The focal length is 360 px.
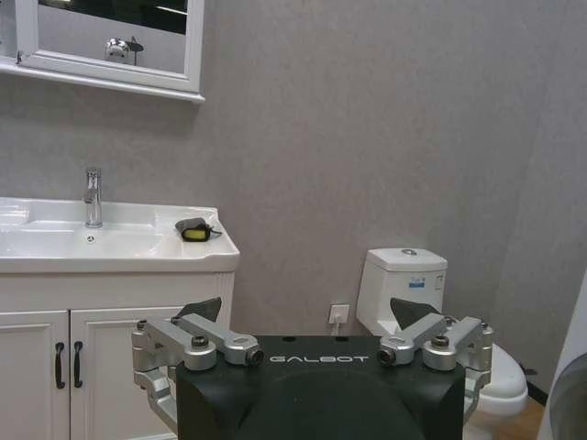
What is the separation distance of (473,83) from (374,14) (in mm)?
580

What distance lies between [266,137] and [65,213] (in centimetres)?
73.4

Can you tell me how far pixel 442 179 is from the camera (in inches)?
65.58

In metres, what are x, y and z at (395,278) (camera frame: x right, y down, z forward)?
(0.441, 0.231, 1.474)

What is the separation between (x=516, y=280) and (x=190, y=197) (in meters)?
1.729

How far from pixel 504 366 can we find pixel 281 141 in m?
1.120

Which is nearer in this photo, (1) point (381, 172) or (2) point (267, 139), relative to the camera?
(2) point (267, 139)

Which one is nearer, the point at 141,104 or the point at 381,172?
the point at 141,104

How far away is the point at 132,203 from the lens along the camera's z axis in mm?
1249

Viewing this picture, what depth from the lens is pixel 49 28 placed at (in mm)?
987

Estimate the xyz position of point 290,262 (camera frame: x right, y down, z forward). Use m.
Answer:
(0.006, 0.169, 1.509)

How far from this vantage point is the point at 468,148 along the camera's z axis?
1673 mm

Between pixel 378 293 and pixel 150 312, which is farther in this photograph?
pixel 378 293

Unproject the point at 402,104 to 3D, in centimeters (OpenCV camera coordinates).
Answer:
(47.8, -50.0, 150.5)

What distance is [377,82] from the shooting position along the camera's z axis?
4.747 feet

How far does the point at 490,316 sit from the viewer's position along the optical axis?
1.944 metres

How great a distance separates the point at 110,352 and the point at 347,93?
3.927 feet

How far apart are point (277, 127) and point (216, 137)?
0.231 meters

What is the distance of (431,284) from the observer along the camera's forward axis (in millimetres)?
1544

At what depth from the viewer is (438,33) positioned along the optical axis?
4.873ft

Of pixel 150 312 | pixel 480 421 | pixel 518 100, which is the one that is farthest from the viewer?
pixel 518 100

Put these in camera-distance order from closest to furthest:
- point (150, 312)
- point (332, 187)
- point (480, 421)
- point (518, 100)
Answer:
point (150, 312) < point (480, 421) < point (332, 187) < point (518, 100)

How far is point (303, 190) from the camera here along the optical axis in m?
1.450
